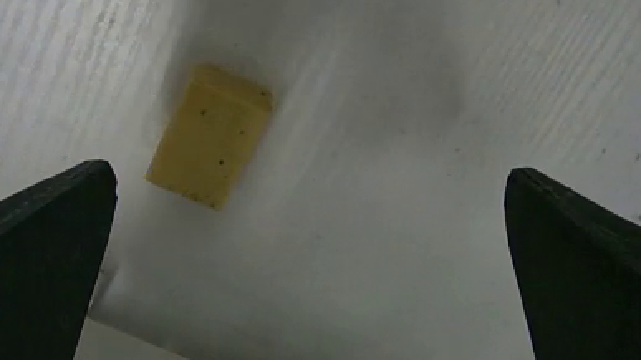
Input: Check whether the width of the small beige eraser block at (212, 135) is under 11 mm.
Output: No.
Input: Could you tell me how long the small beige eraser block at (212, 135) is in the real world? (in mm)
Output: 33 mm.
